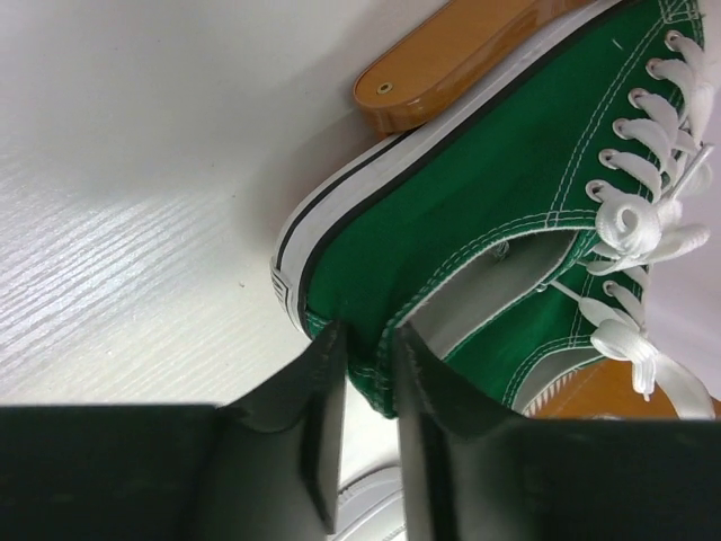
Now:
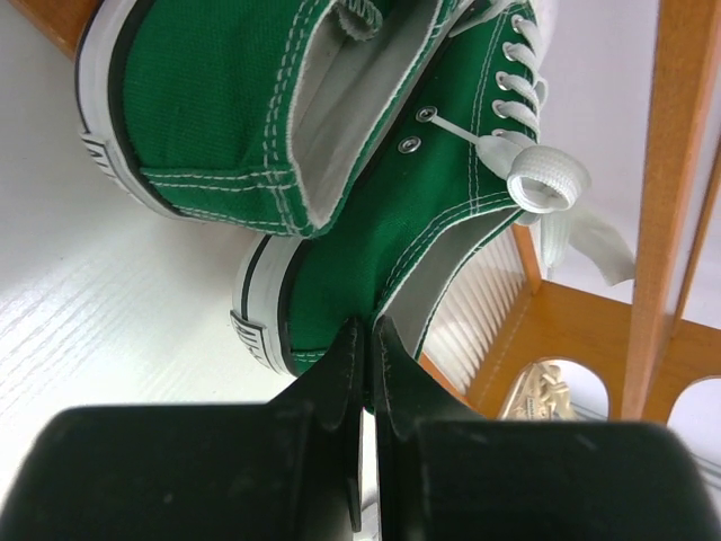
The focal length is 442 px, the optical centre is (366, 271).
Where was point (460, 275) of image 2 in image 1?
hidden
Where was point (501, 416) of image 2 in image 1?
on the gripper
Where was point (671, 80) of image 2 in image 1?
out of view
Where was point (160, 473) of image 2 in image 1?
on the gripper
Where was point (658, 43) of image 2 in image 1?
out of view
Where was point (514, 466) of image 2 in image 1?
on the gripper
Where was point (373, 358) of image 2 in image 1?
on the gripper
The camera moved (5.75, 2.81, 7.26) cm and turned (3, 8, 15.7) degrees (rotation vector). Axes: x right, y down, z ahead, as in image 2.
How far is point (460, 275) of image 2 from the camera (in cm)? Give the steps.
In image 1: hidden, so can't triangulate
Estimated depth ≈ 38.1 cm
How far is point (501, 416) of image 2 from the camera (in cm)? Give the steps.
In image 1: it moves with the camera, so can't triangulate
Estimated depth ≈ 3.3 cm
